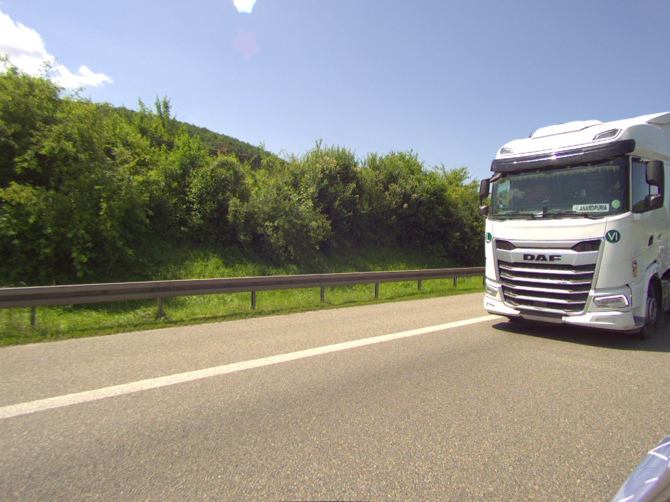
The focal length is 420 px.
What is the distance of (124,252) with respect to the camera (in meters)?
9.38

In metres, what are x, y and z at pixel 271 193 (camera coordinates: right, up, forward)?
(-2.10, 1.82, 13.64)

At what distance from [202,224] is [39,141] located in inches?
195

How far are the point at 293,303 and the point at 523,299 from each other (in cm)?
499

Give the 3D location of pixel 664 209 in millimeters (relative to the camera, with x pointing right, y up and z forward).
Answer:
(5824, 702, 7437)

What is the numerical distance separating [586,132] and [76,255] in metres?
9.93

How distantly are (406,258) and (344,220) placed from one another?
3.68 meters

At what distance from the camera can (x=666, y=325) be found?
8.17 metres

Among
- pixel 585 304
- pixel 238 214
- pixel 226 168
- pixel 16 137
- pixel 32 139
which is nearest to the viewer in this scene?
pixel 585 304

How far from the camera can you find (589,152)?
6.76m

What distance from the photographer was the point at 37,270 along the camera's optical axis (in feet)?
29.8

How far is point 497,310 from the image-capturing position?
7819 millimetres

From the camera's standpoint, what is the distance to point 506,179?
25.4ft

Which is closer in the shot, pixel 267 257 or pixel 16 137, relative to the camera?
pixel 16 137

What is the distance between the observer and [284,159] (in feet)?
53.8

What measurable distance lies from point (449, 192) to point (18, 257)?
17.9 m

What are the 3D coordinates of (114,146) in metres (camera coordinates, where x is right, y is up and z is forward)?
(-5.95, 2.71, 11.08)

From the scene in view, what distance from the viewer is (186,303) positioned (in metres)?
9.93

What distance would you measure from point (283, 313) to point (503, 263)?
4.57 meters

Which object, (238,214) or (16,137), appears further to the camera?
(238,214)

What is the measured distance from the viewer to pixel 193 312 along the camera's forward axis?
27.7ft

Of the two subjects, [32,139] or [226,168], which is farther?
[226,168]

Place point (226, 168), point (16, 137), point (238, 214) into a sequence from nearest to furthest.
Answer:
1. point (16, 137)
2. point (238, 214)
3. point (226, 168)
